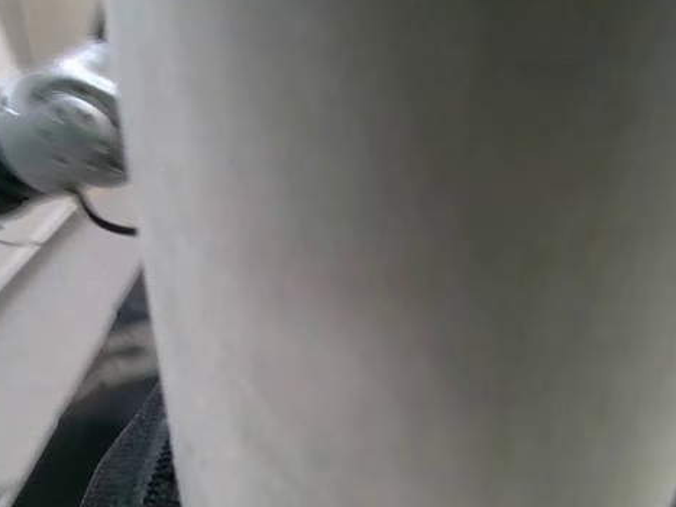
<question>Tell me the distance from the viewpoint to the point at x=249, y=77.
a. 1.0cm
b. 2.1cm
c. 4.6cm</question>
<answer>c</answer>
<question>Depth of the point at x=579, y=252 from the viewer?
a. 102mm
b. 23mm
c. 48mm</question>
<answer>c</answer>
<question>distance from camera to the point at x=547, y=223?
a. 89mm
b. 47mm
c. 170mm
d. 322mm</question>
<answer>b</answer>
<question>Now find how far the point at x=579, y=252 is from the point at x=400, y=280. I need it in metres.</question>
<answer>0.015m.</answer>
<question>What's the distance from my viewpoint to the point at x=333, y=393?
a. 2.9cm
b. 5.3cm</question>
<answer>b</answer>
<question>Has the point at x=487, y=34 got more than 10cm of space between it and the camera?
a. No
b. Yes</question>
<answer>a</answer>
